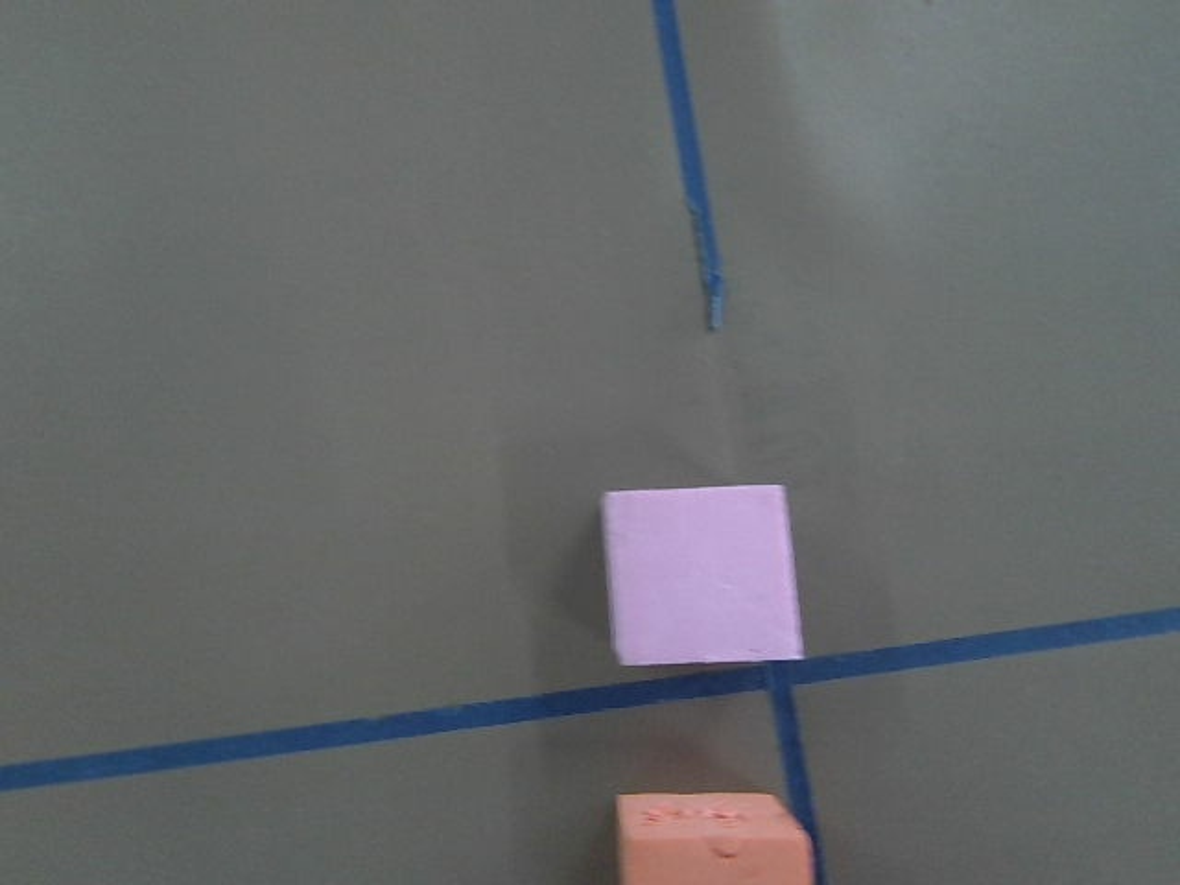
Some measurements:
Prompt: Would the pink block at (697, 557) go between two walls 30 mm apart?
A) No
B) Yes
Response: A

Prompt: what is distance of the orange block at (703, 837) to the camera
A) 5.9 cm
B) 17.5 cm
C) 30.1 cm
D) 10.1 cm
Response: C

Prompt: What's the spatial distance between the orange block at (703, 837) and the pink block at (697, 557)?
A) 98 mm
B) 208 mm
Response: A

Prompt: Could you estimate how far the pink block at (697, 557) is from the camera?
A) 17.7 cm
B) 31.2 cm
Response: B

